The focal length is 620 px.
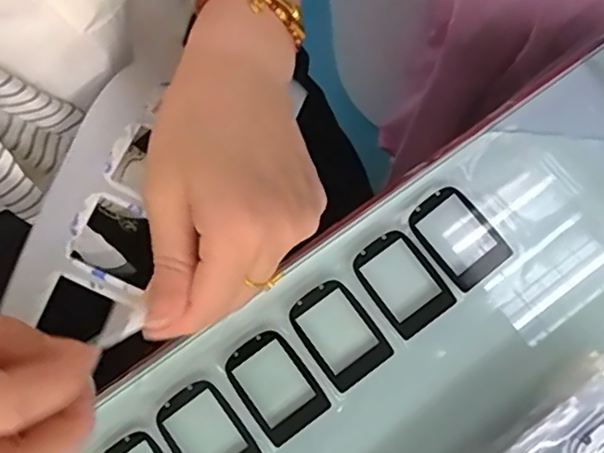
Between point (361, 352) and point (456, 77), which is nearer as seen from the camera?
point (361, 352)

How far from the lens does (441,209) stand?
1.091 feet

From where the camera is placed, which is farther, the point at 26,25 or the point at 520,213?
the point at 520,213

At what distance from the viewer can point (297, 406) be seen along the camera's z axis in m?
0.315

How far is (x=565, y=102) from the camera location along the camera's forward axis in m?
0.349

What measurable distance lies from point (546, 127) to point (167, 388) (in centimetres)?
24.9

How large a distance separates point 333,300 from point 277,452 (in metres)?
0.081

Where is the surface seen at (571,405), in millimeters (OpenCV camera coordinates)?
(119, 79, 273)

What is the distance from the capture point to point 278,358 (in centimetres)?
31.9

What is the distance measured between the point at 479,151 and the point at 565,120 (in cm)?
5.4

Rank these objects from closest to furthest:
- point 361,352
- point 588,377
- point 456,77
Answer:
point 588,377, point 361,352, point 456,77

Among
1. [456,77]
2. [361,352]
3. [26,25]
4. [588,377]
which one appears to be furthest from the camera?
[456,77]

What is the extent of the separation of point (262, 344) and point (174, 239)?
0.091m

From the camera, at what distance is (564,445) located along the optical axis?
27.0 cm

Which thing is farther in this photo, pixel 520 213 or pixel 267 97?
pixel 520 213

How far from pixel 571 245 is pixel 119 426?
0.832 feet

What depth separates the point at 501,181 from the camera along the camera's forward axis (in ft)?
1.103

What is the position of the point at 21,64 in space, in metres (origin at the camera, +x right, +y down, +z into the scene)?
(-0.118, -0.068, 0.263)

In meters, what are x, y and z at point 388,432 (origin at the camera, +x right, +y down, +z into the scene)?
(0.044, 0.104, 0.315)

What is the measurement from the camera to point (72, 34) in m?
0.266

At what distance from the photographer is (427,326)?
323 millimetres

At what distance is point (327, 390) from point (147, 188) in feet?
0.454

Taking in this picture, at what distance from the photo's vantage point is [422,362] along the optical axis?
0.320 m
